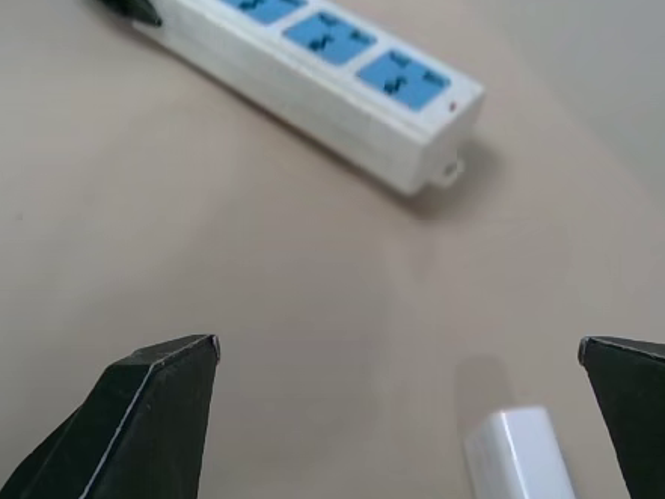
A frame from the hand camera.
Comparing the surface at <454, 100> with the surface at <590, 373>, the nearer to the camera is the surface at <590, 373>.
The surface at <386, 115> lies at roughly 26 cm from the camera.
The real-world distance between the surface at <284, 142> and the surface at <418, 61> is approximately 8 cm.
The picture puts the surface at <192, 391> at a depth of 9 cm.
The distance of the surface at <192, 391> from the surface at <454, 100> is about 22 cm.
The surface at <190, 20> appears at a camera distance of 30 cm.
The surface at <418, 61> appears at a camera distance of 29 cm.
